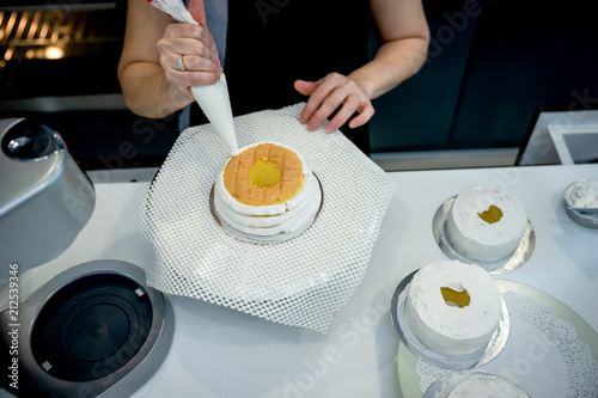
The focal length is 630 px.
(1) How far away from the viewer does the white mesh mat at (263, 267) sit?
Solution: 31.1 inches.
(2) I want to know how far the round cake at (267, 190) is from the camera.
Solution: 32.2 inches.
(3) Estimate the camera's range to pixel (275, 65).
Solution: 44.4 inches.
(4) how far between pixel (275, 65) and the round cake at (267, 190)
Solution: 15.2 inches.
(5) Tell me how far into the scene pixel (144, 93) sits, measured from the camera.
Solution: 40.3 inches.
